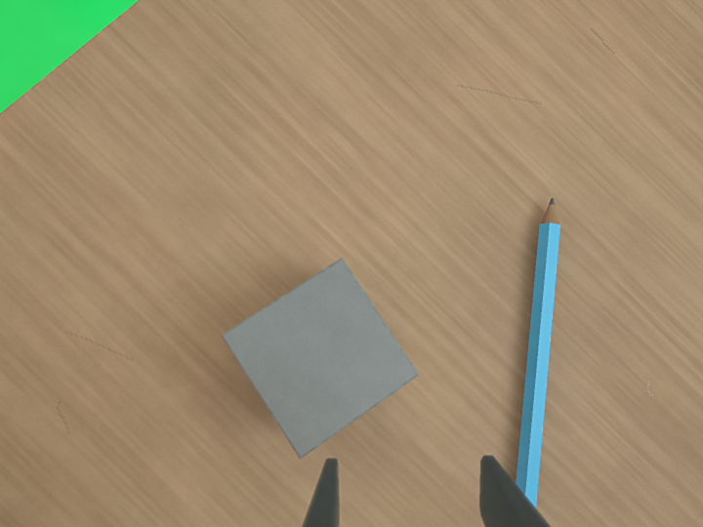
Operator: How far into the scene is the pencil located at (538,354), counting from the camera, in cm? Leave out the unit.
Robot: 17.3
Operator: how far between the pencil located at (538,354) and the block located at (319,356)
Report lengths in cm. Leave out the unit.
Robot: 8.4
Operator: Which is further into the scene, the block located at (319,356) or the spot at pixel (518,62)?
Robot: spot at pixel (518,62)
